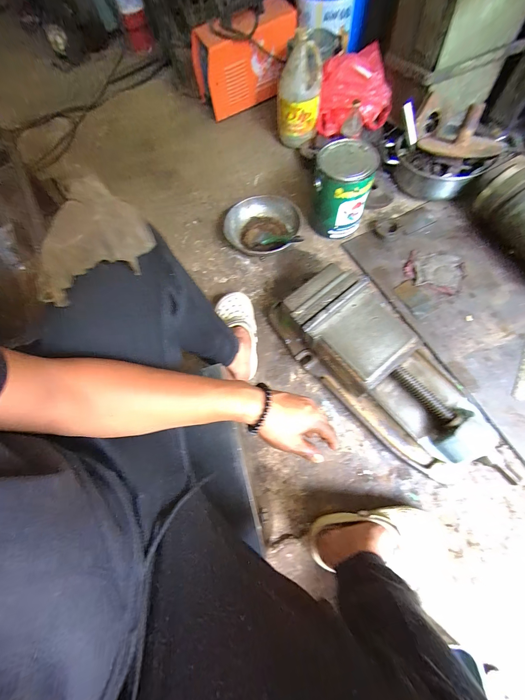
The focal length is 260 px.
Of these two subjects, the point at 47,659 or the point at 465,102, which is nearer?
the point at 47,659

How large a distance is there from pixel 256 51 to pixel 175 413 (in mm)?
1466

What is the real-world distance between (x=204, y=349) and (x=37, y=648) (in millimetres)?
401

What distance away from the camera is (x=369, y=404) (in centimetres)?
65.9

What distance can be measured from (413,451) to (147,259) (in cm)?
68.3

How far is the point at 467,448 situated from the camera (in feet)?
1.699

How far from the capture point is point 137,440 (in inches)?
12.15

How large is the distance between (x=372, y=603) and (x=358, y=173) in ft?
2.842

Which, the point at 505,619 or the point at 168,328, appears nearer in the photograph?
the point at 168,328

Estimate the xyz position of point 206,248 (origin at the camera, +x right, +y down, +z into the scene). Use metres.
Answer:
(-0.204, -0.365, 0.939)

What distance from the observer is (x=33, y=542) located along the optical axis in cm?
15.3

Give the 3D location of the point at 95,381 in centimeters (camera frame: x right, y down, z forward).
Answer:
(-16.4, 3.1, 25.5)

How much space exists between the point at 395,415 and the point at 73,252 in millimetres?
656

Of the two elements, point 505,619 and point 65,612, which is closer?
point 65,612

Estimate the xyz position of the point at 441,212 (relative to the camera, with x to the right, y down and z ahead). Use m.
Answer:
(0.620, -0.476, 0.900)

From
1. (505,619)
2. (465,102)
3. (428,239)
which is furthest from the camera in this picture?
(465,102)

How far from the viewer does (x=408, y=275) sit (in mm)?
801

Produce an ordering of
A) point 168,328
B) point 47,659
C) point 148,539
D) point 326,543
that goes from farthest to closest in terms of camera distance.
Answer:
point 326,543 > point 168,328 > point 148,539 > point 47,659

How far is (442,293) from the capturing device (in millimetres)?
767

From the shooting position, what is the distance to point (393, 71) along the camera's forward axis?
34.87 inches

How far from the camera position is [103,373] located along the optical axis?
0.261 m

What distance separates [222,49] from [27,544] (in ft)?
5.023

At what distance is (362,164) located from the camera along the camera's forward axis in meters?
0.708
